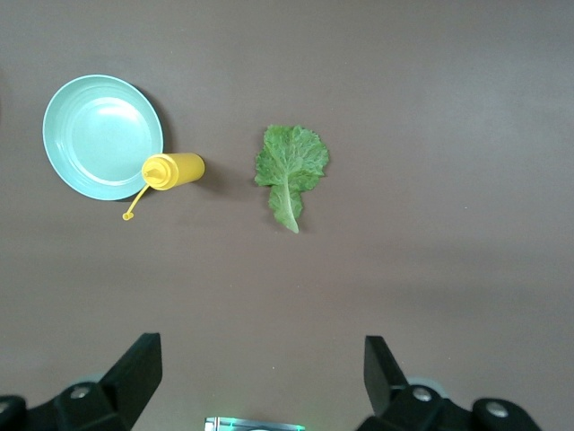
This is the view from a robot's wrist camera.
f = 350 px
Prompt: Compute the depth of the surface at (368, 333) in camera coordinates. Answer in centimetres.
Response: 63.1 cm.

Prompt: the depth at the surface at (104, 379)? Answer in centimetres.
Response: 11.5 cm.

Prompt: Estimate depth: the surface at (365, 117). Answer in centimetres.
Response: 55.8 cm.

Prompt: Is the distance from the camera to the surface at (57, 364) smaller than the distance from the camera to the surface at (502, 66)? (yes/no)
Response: No.

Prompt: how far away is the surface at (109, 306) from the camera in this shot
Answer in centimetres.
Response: 64.3 cm.

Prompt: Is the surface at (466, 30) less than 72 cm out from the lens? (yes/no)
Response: Yes.

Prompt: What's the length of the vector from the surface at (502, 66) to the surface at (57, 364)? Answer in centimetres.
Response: 95.1 cm.

